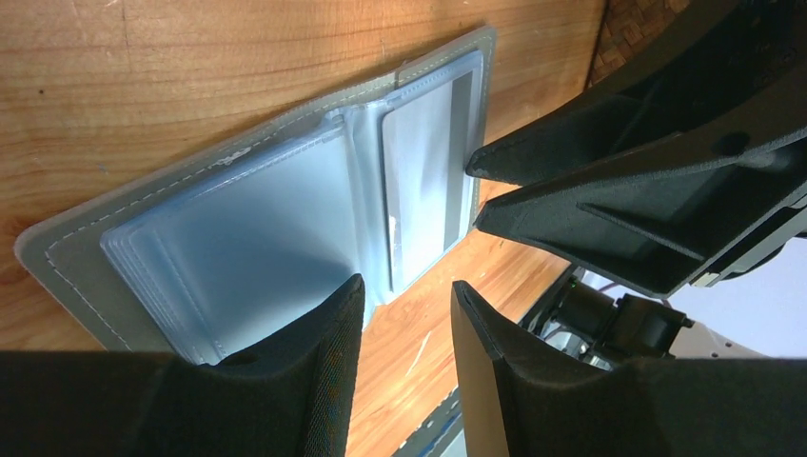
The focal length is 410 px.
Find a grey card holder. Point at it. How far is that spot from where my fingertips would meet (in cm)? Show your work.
Where the fingertips would meet: at (408, 284), depth ≈ 14.9 cm
Grey card holder: at (203, 254), depth ≈ 10.4 cm
Forward = object depth - fingertip depth = 10.4 - 14.9 = -4.5 cm
Right of the fingertips ≈ -5.2 cm
Down from the fingertips ≈ -1.3 cm
Distance = √(forward² + right² + down²) = √((-4.5)² + (-5.2)² + (-1.3)²) = 7.0 cm
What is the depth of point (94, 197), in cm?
8.5
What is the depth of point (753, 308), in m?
0.66
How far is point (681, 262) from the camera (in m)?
0.16
